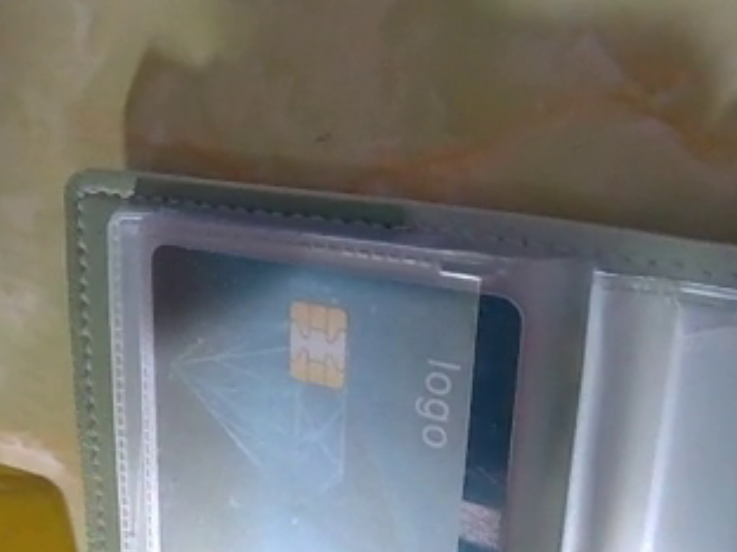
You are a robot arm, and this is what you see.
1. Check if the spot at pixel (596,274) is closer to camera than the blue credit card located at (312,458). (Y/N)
Y
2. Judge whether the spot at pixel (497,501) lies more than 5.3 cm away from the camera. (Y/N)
Y
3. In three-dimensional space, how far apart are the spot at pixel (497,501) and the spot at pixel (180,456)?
Approx. 5.1 cm
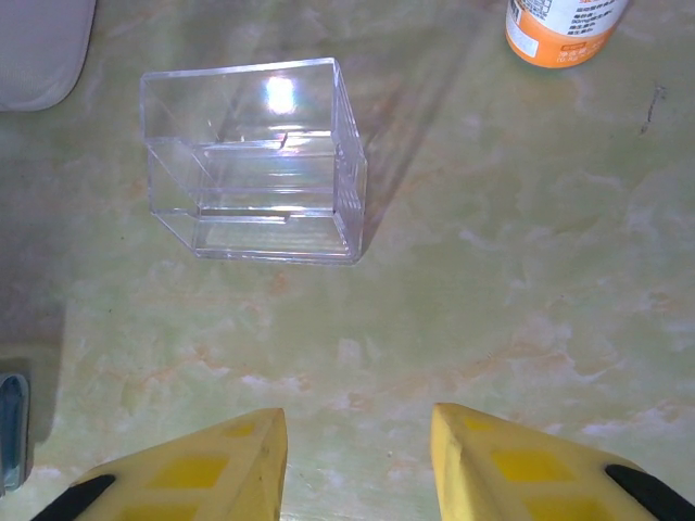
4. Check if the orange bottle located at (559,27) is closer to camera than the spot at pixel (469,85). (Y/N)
Y
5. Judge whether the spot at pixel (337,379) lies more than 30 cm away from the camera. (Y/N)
N
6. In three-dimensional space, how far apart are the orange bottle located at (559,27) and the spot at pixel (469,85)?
Approx. 5.3 cm
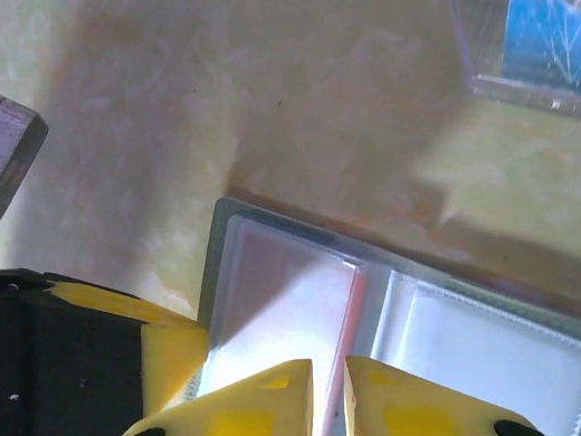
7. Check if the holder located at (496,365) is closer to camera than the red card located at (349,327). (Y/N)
Y
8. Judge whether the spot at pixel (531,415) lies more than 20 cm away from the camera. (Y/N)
N
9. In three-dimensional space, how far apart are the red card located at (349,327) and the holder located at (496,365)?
Approx. 4.8 cm
